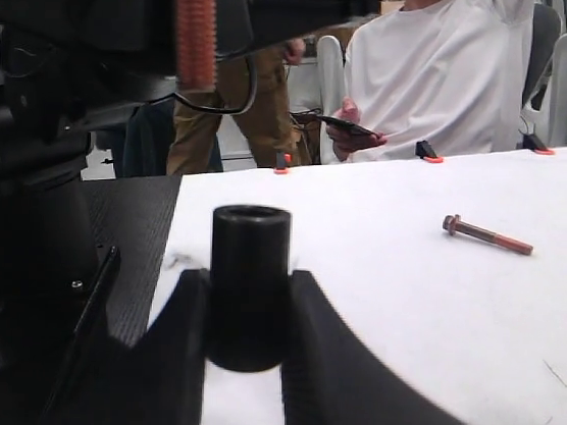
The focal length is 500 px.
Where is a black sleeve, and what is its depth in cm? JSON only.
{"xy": [249, 277], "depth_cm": 11.0}
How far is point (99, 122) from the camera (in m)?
0.301
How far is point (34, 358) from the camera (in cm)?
32.4
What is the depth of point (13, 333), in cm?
34.9
